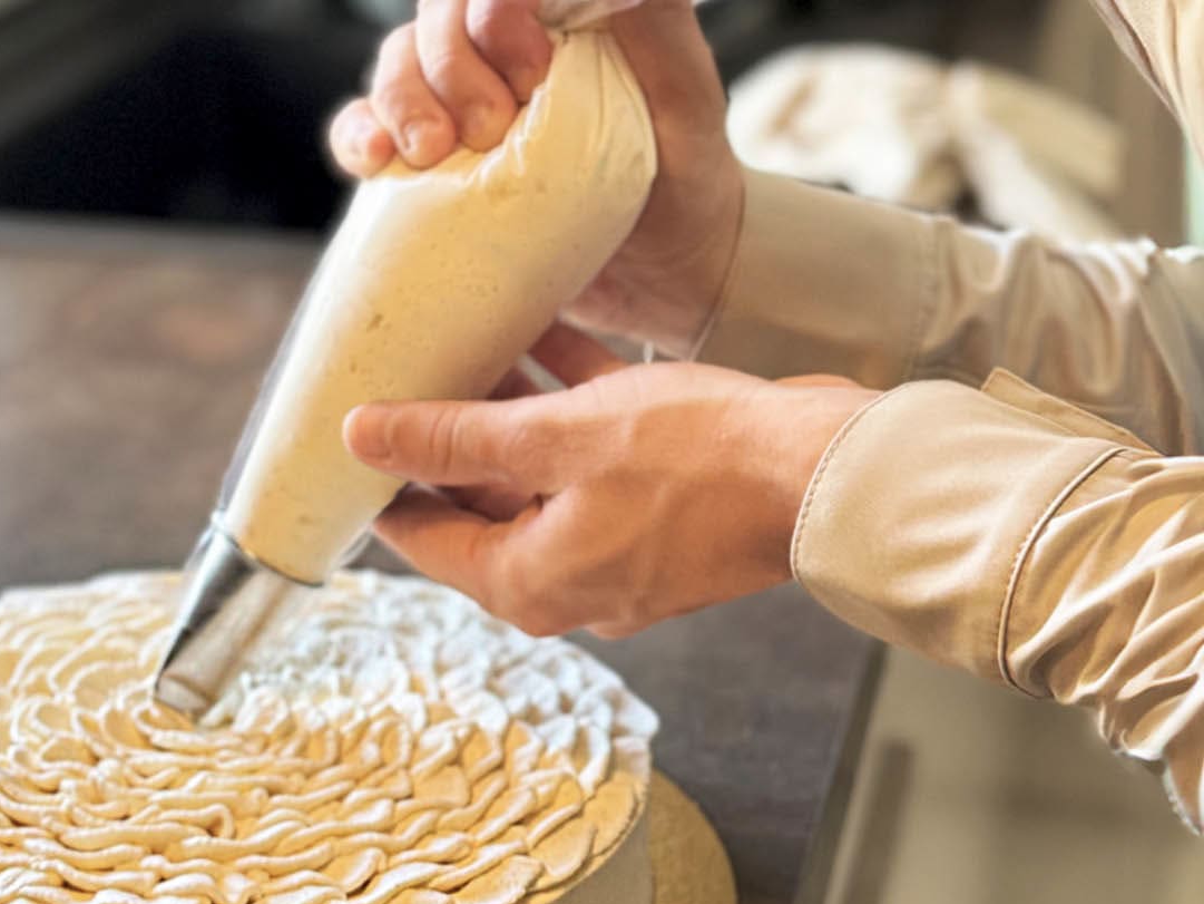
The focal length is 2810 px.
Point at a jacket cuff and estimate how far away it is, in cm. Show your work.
Location: (941, 513)
Edges: (839, 615), (1051, 399)
Span in the image = √((1051 - 839)² + (615 - 399)²) = 303 px
True span ≈ 9.0 cm
Depth = focal length · true span / span in the image = 2810 · 9.0 / 303 = 83.5 cm
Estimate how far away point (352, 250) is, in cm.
91.9
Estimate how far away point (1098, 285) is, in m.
1.04
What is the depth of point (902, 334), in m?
1.05
